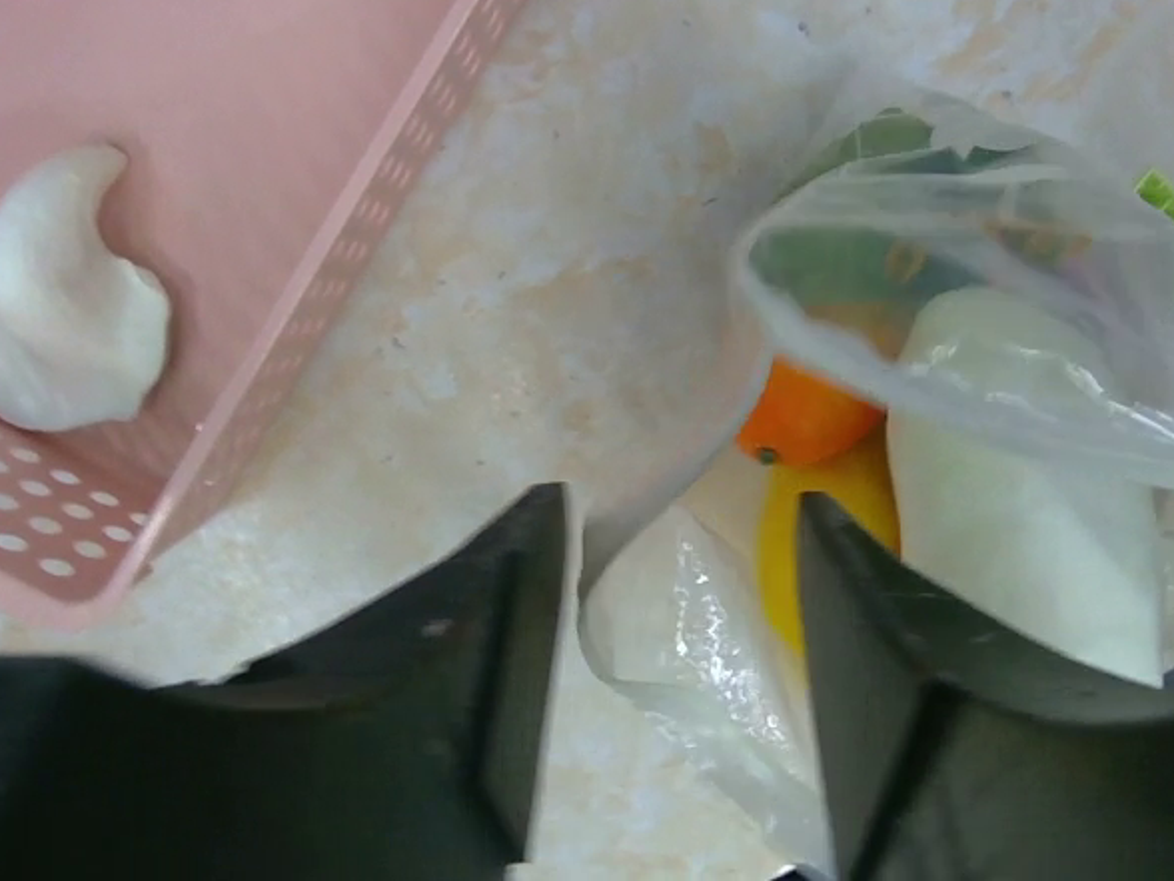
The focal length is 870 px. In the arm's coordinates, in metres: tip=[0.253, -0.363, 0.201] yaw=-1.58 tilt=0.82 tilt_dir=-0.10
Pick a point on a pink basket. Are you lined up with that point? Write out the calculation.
Pink basket: at (234, 42)
Where the gripper would land, going straight down: (626, 427)
Gap right in the picture ~ -0.140 m
Gap up in the picture ~ 0.138 m
Picture right, in the arm's axes = (cos(yaw), sin(yaw)) = (cos(-1.58), sin(-1.58)) = (-0.009, -1.000)
Picture up, in the arm's axes = (-sin(yaw), cos(yaw)) = (1.000, -0.009)
Move = gap right * picture right + gap up * picture up = -0.140 * (-0.009, -1.000) + 0.138 * (1.000, -0.009) = (0.139, 0.139) m
New position = tip + move = (0.253, -0.363) + (0.139, 0.139) = (0.392, -0.224) m
Distance to move = sqrt(0.139**2 + 0.139**2) = 0.197 m
Lined up (within 0.02 m)? 0.197 >= 0.02, so no
